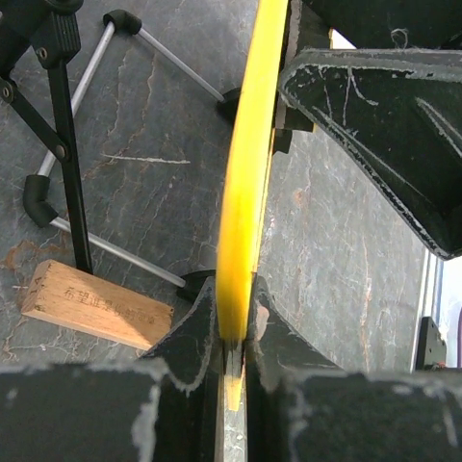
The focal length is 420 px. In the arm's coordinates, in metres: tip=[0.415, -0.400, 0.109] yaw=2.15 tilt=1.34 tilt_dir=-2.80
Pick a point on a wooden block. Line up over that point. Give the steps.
Wooden block: pixel (96, 303)
Spot straight below the gripper: (111, 313)
Gap right in the picture ~ -0.009 m
Gap up in the picture ~ 0.005 m
Picture right, in the arm's axes = (cos(yaw), sin(yaw)) = (cos(2.15), sin(2.15)) = (-0.547, 0.837)
Picture up, in the arm's axes = (-sin(yaw), cos(yaw)) = (-0.837, -0.547)
Move = gap right * picture right + gap up * picture up = -0.009 * (-0.547, 0.837) + 0.005 * (-0.837, -0.547) = (0.001, -0.010) m
New position = tip + move = (0.415, -0.400) + (0.001, -0.010) = (0.416, -0.410) m
Distance to move = sqrt(0.001**2 + (-0.010)**2) = 0.010 m
Lined up already (within 0.02 m)? 0.010 < 0.02, so yes
